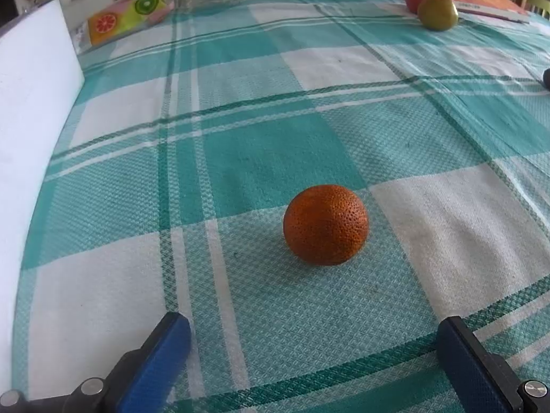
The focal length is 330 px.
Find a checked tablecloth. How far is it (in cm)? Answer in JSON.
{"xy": [449, 217], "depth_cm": 14.7}
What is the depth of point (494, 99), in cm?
22.3
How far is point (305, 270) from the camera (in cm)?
13.1
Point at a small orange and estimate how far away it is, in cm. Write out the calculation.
Location: (326, 224)
Endpoints: (283, 225), (369, 225)
Apparent span = 369 - 283 = 86 px
Real span ≈ 3.2 cm
Depth = focal length · real span / apparent span = 330 · 3.2 / 86 = 12.3 cm
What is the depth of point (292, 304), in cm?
12.3
